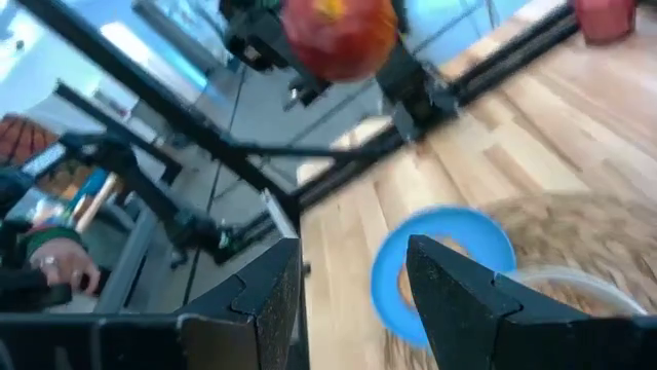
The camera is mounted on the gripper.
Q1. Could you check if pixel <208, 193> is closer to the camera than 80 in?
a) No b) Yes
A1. a

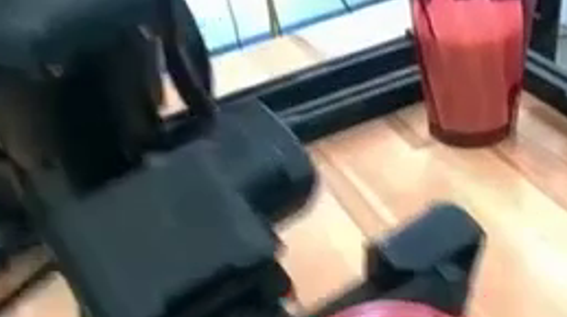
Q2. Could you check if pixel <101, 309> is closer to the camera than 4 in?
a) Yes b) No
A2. b

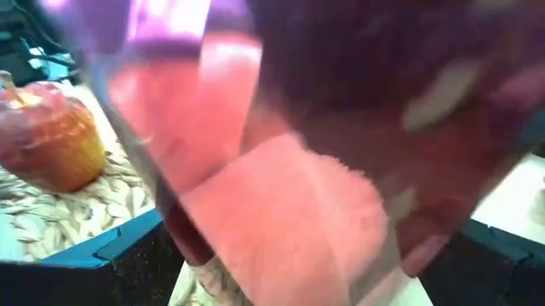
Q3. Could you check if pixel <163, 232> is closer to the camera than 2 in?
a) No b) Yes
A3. a

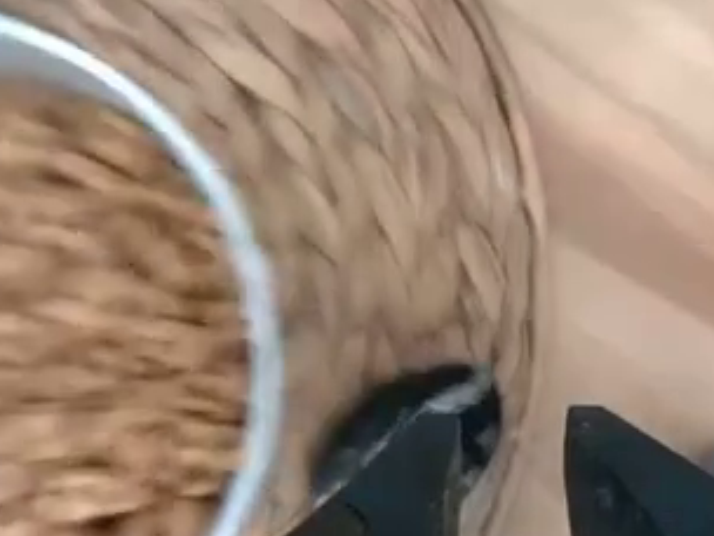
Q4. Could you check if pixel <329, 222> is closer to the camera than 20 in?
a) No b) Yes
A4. b

